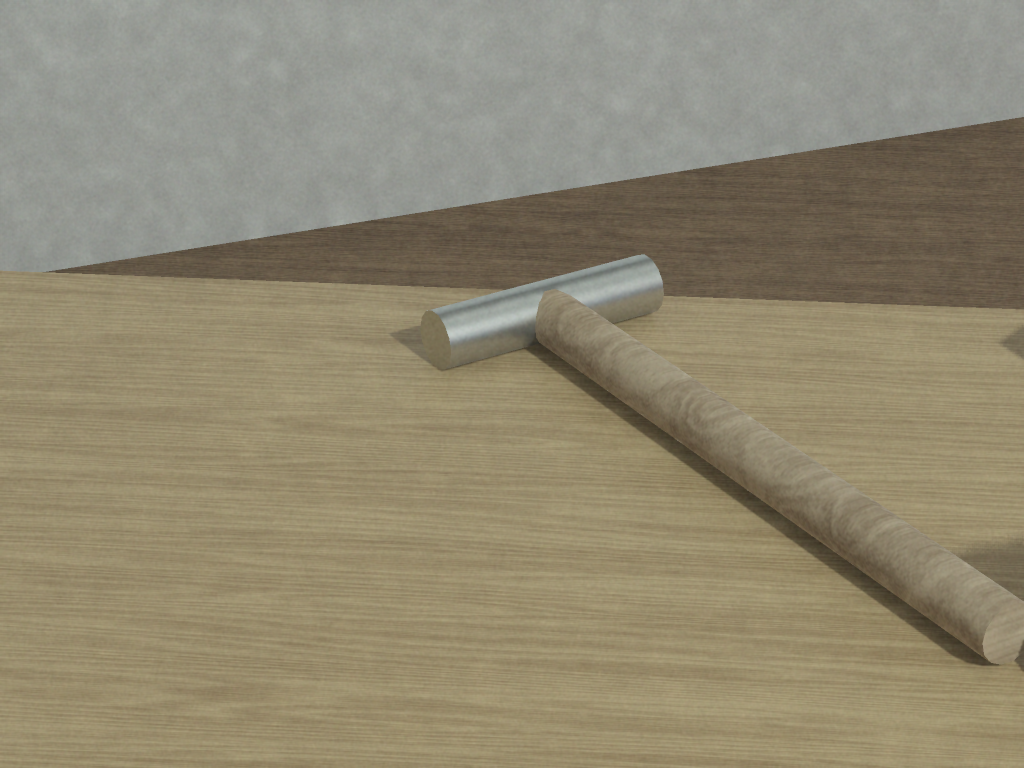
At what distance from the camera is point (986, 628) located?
42.60 inches

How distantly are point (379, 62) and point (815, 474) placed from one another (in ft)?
8.160

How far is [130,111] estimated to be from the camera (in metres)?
3.522

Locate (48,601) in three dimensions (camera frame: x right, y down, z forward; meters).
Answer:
(-0.176, 0.082, 1.144)

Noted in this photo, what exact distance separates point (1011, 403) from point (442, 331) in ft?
0.804

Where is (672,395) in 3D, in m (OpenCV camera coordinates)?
(0.066, 0.005, 1.241)

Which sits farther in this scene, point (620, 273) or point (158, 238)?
point (158, 238)

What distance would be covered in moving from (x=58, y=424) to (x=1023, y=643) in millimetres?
424

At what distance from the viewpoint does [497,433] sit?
126.2 cm

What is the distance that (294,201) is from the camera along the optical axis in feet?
11.966

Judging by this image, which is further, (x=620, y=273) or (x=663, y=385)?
(x=620, y=273)

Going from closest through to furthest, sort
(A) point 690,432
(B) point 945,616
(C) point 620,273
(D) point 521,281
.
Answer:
(B) point 945,616 → (A) point 690,432 → (C) point 620,273 → (D) point 521,281

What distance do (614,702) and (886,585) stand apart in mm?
123

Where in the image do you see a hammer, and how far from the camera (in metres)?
(725, 438), 1.210 metres

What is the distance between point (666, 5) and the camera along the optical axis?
3.714 meters

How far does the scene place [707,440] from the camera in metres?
1.218

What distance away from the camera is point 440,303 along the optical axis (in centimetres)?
137.7

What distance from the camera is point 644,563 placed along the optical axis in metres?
1.164
